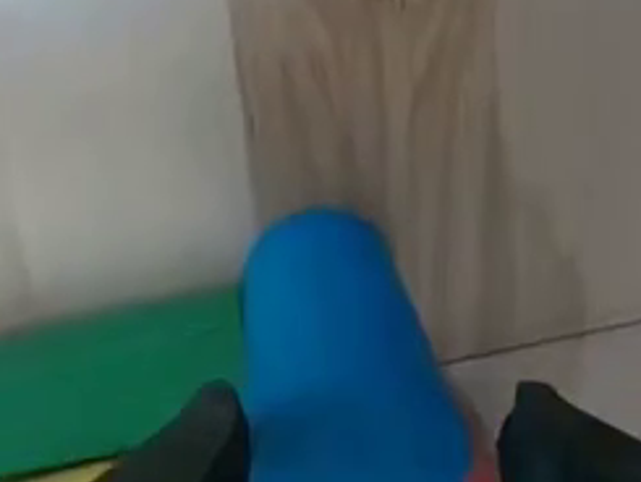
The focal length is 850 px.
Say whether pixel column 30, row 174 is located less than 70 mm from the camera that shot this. No
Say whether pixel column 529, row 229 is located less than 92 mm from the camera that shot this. No
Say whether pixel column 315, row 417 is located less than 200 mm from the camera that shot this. Yes
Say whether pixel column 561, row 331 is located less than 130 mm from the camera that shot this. No
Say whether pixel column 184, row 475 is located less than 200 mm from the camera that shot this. Yes
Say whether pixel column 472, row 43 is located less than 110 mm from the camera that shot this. No
